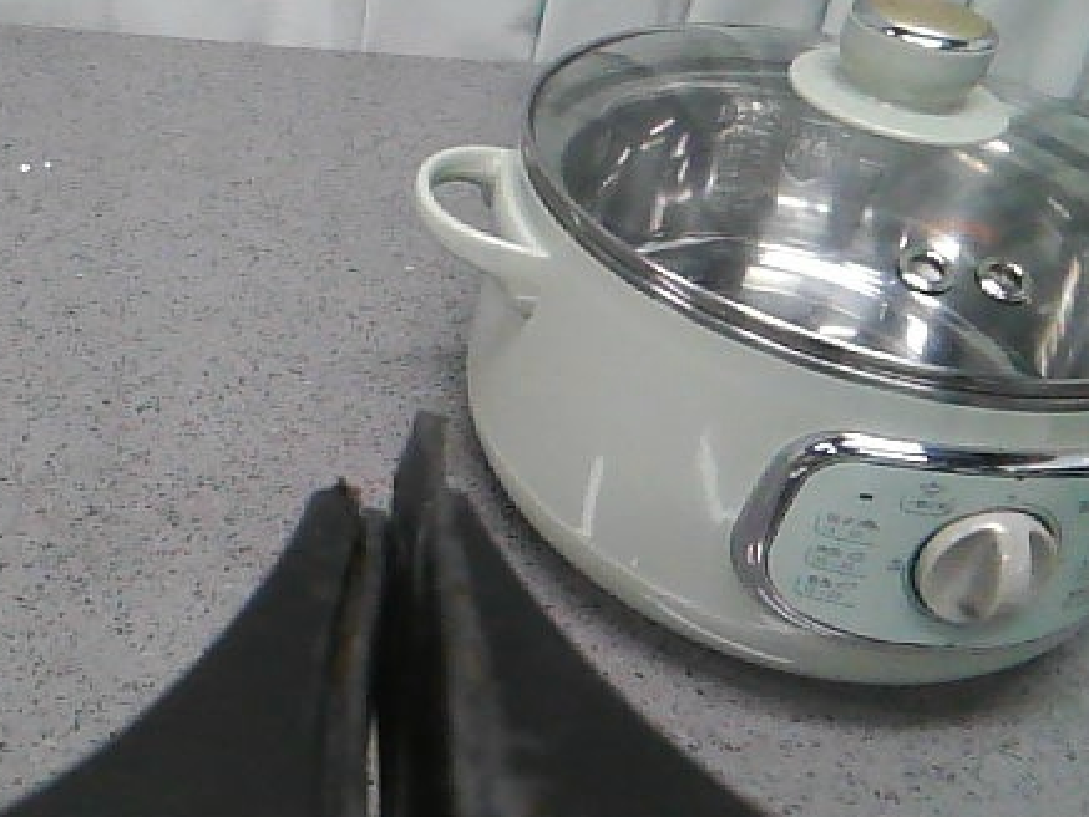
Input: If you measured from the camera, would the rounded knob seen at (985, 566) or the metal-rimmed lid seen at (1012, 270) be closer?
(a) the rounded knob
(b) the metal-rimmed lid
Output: a
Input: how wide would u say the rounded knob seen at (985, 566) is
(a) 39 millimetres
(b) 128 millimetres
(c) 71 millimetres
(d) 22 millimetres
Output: a
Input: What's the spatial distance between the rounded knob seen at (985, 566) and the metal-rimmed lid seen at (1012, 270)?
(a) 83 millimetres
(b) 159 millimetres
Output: b
